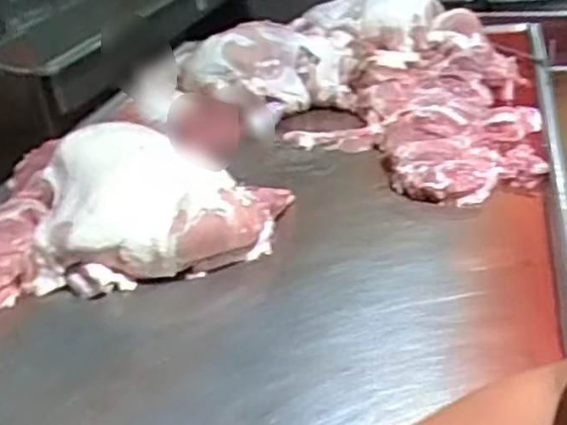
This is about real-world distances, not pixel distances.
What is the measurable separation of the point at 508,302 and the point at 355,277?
230 millimetres

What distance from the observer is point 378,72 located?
5.027 ft

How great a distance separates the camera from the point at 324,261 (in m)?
1.08

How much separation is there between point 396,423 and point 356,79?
3.134 ft

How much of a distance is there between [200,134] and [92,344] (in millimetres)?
632

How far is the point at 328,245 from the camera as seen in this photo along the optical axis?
110.6cm

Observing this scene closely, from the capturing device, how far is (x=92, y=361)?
93.6 centimetres

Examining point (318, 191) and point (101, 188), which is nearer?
point (101, 188)

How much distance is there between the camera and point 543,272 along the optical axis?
0.96 meters

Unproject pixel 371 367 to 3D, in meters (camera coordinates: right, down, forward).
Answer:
(0.112, 0.197, 0.846)

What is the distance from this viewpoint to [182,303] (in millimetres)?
1025

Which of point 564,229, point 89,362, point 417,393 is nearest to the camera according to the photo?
point 417,393

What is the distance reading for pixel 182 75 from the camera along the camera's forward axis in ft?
5.22

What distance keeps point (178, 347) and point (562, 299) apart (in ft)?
1.74

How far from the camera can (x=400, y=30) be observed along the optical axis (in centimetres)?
158.9

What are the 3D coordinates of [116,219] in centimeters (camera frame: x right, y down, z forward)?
(-26.2, 1.1, 107.0)

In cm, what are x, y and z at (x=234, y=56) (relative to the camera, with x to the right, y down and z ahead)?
(-10.9, -34.9, 150.6)

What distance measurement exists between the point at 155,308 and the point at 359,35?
88.4 cm

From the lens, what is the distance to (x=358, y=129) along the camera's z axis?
144.5 centimetres

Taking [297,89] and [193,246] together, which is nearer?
[193,246]

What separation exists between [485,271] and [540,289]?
0.290ft

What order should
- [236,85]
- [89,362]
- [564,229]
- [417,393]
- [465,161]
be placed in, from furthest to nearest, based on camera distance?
1. [236,85]
2. [465,161]
3. [564,229]
4. [89,362]
5. [417,393]
